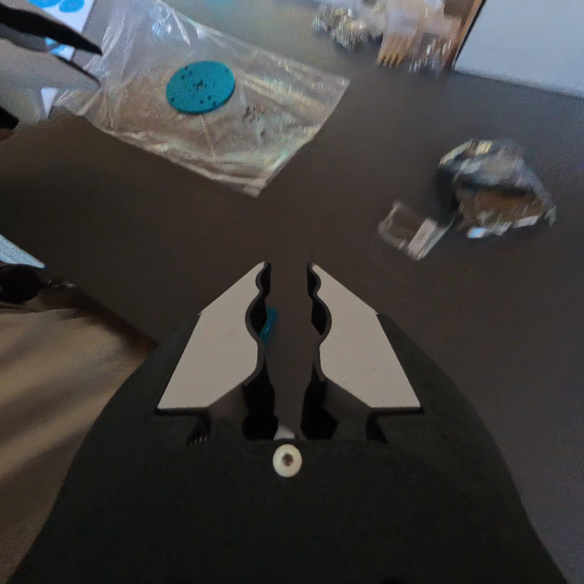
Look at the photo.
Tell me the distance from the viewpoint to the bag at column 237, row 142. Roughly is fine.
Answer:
26 cm
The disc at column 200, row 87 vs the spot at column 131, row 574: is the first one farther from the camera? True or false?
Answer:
True
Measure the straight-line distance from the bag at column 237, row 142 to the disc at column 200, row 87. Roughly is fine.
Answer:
10 cm
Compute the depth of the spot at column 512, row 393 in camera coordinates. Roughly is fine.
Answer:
18 cm
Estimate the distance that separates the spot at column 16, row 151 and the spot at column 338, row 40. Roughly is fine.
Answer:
39 cm
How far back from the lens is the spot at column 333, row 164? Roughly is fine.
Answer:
24 cm
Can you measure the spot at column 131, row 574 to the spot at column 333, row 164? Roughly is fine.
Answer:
27 cm
